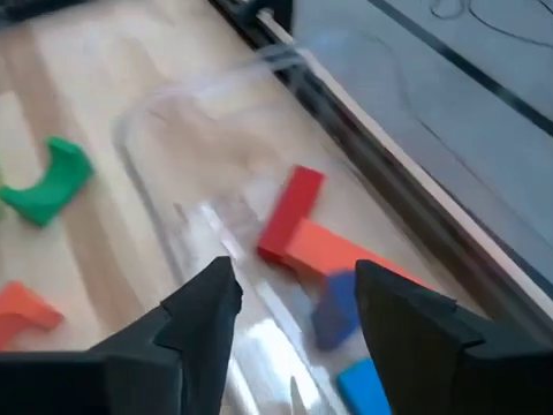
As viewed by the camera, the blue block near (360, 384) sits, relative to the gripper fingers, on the right.
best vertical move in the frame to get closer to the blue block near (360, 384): down
